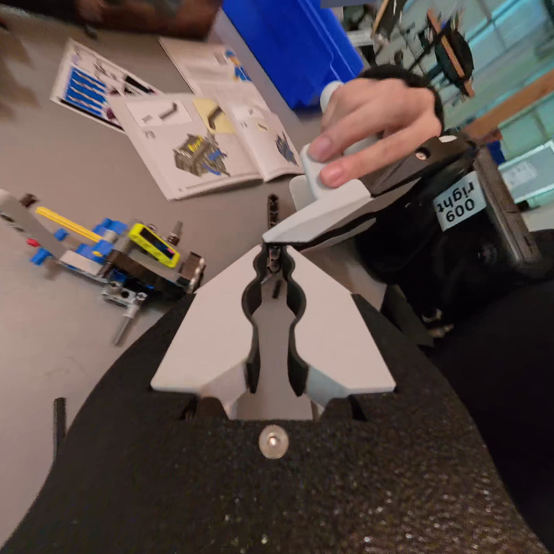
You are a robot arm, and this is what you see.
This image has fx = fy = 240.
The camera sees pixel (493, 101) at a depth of 4086mm.
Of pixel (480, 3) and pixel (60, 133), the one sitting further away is pixel (480, 3).
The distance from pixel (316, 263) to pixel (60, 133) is 272mm.
